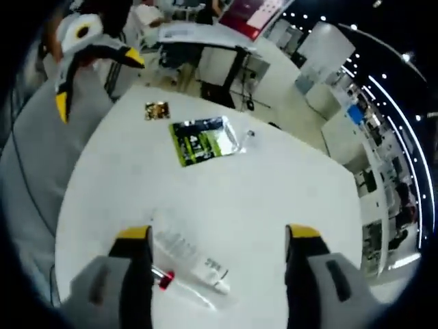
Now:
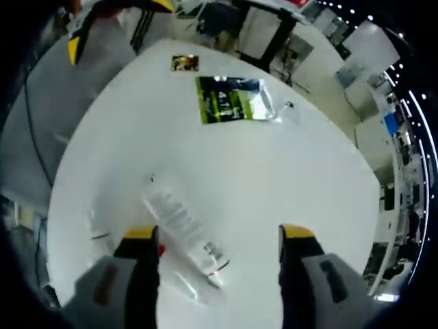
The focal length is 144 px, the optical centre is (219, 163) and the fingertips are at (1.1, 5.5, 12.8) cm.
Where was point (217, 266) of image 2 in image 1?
[219, 275]
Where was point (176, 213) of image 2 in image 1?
[177, 242]
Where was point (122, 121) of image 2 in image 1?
[112, 172]
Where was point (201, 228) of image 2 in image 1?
[200, 250]
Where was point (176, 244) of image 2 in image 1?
[181, 266]
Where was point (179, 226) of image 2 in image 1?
[181, 252]
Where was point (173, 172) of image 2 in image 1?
[167, 210]
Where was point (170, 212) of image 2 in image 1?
[171, 242]
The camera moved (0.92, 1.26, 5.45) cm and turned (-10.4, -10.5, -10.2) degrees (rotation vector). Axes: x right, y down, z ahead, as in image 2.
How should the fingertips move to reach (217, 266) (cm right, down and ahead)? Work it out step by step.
Same point in image 1: (219, 275)
Lens distortion: too large to triangulate
Estimated depth: about 15.0 cm
Right of the camera: about -0.2 cm
Down from the camera: about 13.2 cm
Offset = (right, down, depth) - fingertips = (-0.2, 13.2, 15.0) - (1.1, 5.5, 12.8) = (-1.3, 7.7, 2.2) cm
Between the fingers? no
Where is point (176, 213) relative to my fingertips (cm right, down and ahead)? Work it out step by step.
Same point in image 1: (177, 242)
Lens distortion: too large to triangulate
Estimated depth: about 17.6 cm
Right of the camera: about -5.7 cm
Down from the camera: about 6.6 cm
Offset = (right, down, depth) - fingertips = (-5.7, 6.6, 17.6) - (1.1, 5.5, 12.8) = (-6.8, 1.1, 4.8) cm
Between the fingers? no
